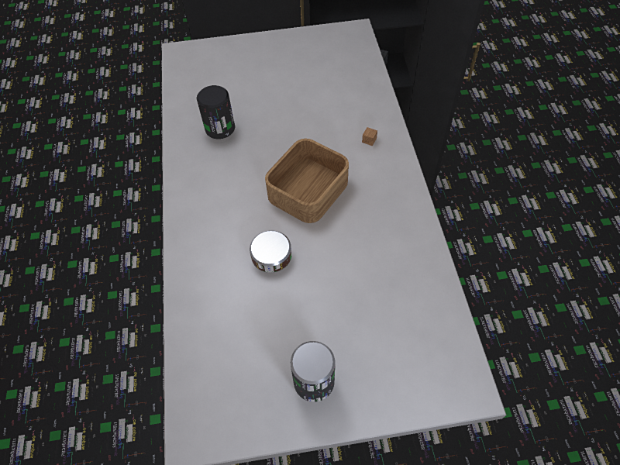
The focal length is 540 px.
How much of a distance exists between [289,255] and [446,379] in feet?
1.252

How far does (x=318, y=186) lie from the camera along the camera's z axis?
1217 millimetres

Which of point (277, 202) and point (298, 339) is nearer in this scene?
point (298, 339)

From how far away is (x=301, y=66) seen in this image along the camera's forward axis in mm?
1442

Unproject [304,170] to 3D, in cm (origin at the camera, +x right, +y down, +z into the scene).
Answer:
(-1.2, -14.2, 124.2)

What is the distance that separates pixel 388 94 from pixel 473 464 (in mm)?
1233

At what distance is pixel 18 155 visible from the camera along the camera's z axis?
256.6cm

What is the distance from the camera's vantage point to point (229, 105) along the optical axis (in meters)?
1.245

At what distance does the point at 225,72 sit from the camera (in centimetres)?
143.7

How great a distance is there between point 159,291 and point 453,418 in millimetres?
1488

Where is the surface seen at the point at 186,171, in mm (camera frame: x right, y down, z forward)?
(-288, -142, 1254)

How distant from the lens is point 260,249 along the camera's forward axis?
1092 mm

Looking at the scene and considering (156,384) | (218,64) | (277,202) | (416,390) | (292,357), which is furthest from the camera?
(156,384)

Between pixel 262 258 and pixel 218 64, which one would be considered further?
pixel 218 64

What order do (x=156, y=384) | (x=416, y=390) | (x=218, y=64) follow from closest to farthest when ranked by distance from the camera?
(x=416, y=390) → (x=218, y=64) → (x=156, y=384)

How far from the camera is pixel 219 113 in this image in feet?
4.053

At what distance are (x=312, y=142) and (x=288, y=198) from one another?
0.159 metres

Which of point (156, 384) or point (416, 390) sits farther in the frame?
point (156, 384)

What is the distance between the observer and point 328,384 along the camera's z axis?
90.2cm

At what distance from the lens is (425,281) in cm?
108.2

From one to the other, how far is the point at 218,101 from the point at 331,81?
1.102 ft

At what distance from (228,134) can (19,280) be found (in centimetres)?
140.0

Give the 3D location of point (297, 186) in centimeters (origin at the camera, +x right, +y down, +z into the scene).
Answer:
(-2.9, -10.4, 121.8)
